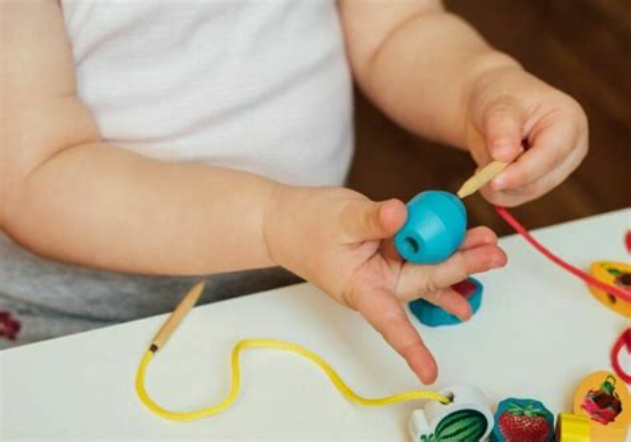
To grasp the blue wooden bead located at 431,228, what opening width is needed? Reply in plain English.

About 2.6 cm, judging by the image.

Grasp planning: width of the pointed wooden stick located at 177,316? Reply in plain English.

Just about 0.5 cm.

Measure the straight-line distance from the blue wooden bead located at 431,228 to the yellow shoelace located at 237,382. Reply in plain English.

Best guess: 10.5 cm.

